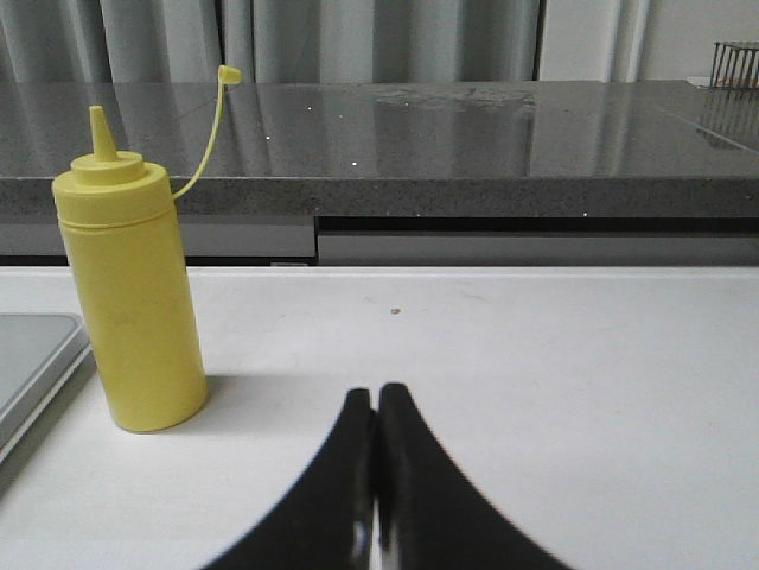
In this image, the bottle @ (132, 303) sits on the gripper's left.
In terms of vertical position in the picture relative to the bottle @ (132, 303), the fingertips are further down.
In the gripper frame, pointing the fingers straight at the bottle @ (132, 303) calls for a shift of 14.3 centimeters left and 6.4 centimeters down.
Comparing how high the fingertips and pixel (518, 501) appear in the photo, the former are higher.
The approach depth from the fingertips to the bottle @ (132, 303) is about 20.8 centimeters.
